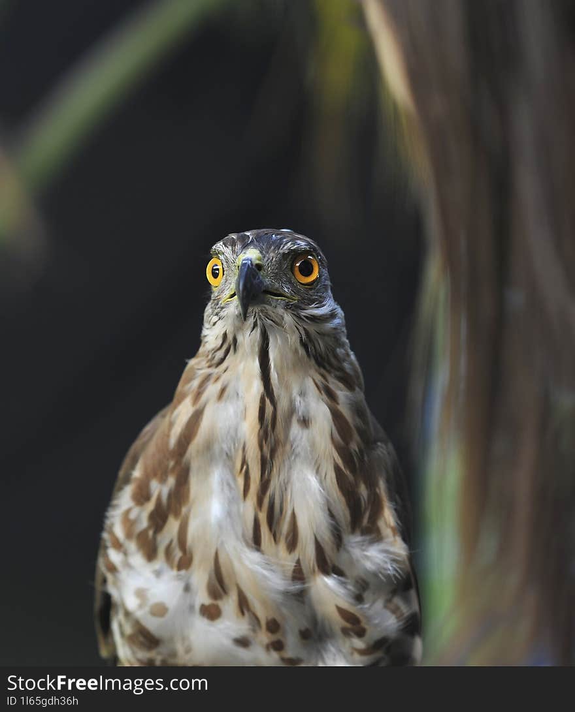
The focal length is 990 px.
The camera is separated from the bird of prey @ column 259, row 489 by 38.4 cm.
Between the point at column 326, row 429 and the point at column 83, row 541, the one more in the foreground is the point at column 326, row 429.
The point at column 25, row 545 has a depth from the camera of 45.2 cm.
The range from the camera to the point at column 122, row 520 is 40.8 cm.
